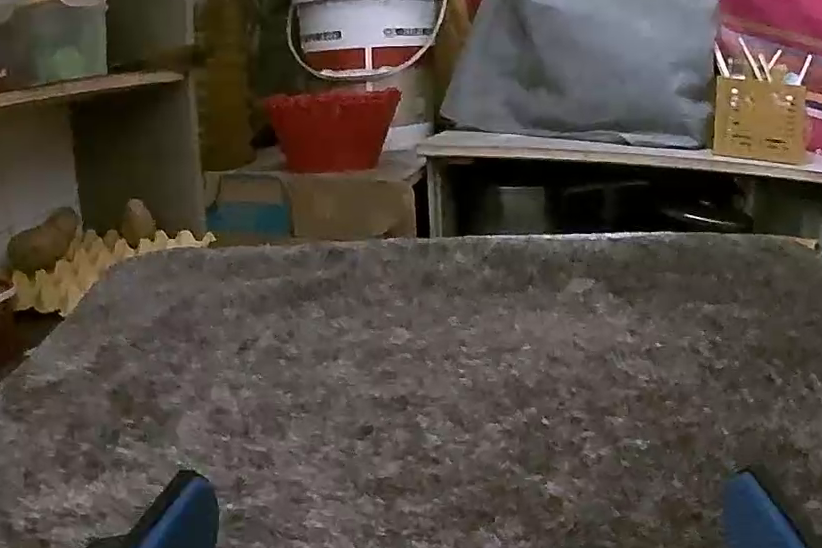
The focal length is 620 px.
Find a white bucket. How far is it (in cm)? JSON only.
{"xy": [364, 20], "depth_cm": 104.8}
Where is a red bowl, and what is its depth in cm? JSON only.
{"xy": [336, 128], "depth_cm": 92.8}
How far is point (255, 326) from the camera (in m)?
0.444
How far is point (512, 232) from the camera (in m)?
1.090
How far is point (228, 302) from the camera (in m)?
0.478
